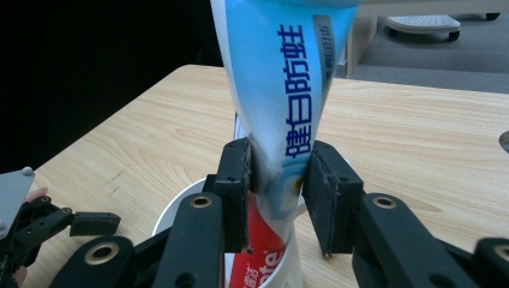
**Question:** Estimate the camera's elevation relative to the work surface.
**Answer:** About 21.0 cm.

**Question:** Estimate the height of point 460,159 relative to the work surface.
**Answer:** About 0.0 cm.

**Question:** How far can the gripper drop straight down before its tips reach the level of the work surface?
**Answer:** About 13.0 cm.

